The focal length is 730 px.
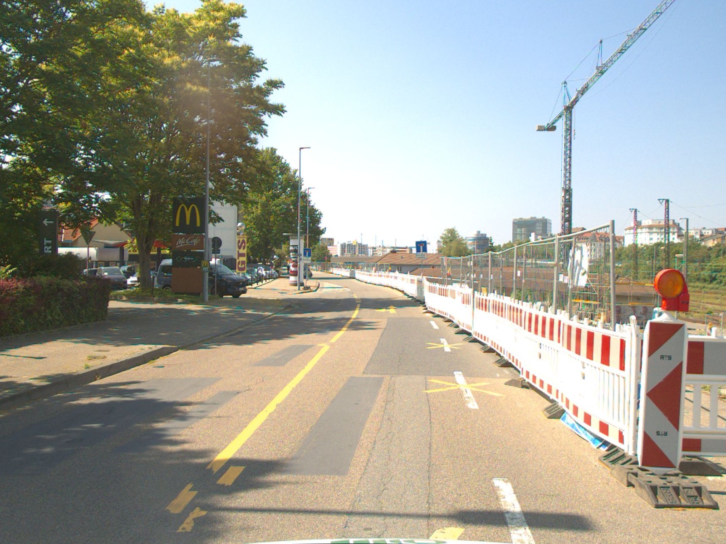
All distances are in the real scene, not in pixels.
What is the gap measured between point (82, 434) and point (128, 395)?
7.62 feet

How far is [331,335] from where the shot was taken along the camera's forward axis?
18.0 m

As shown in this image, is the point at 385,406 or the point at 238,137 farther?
the point at 238,137

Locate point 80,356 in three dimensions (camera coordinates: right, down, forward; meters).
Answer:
(-4.93, 1.40, 12.69)

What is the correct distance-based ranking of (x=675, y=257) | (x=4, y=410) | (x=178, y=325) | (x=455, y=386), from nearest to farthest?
(x=4, y=410) < (x=455, y=386) < (x=178, y=325) < (x=675, y=257)

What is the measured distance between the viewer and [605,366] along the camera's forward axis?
6.52 metres

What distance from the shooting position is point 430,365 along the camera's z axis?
39.3 feet

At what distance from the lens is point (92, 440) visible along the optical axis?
6668 millimetres

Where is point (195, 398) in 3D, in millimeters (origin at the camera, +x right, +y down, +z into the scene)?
(-2085, 1497, 9087)

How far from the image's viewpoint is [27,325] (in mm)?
15384

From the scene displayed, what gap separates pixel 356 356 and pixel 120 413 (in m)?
5.77

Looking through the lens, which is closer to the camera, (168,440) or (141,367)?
(168,440)

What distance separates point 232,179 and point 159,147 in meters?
3.74

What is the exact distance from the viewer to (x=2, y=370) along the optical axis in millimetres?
10725

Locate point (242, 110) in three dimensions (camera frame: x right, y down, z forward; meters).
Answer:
(-5.68, -7.27, 34.45)

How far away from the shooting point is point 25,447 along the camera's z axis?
654 centimetres

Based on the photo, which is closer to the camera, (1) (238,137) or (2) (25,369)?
(2) (25,369)

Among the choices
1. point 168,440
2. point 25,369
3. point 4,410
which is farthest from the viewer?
point 25,369

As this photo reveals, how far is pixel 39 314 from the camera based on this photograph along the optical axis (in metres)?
15.7

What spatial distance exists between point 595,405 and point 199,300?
2677 centimetres

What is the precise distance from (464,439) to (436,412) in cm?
126

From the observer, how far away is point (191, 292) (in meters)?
33.5

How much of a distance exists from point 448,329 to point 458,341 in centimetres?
340
